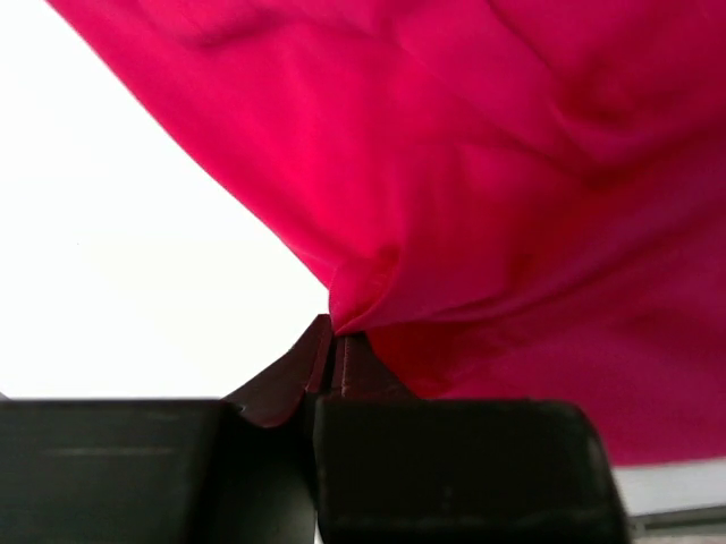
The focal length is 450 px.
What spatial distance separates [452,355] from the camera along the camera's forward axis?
0.171 metres

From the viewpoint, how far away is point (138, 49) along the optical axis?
0.160 m

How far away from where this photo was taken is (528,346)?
6.51 inches

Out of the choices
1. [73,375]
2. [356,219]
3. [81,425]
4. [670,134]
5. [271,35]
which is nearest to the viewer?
[81,425]

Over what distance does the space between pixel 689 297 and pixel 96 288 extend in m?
0.291

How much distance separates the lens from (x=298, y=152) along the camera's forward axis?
0.529ft

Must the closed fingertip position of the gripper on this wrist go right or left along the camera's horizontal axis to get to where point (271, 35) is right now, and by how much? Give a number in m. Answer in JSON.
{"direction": "left", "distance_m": 0.021}

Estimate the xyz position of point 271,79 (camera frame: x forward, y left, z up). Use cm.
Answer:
(15.1, 2.8, 6.7)

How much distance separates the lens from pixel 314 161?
0.526 ft

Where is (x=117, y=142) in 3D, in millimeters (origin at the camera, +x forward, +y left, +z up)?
(194, 104, 59)

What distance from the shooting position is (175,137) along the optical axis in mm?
170

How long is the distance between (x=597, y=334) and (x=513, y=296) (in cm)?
3.5

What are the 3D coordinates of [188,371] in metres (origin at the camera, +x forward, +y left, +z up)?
(0.284, 0.106, -0.061)

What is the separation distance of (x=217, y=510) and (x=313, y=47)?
13.9cm

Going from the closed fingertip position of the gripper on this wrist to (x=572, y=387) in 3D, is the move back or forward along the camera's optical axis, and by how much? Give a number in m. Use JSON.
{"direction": "forward", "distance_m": 0.023}

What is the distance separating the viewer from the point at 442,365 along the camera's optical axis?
172mm

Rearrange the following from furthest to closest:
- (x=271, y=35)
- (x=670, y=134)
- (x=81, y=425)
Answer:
(x=271, y=35) > (x=670, y=134) > (x=81, y=425)

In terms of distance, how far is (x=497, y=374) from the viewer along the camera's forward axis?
0.573 ft

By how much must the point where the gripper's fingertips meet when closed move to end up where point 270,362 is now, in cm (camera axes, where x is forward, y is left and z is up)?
(9.8, 4.1, -3.1)

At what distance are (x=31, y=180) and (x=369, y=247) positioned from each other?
0.188 m

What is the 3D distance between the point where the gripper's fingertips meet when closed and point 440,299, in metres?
0.037

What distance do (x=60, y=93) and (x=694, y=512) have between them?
339mm

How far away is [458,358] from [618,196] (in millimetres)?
79

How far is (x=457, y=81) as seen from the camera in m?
0.132

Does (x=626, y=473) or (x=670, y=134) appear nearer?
(x=670, y=134)

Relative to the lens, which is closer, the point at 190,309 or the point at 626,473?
the point at 626,473
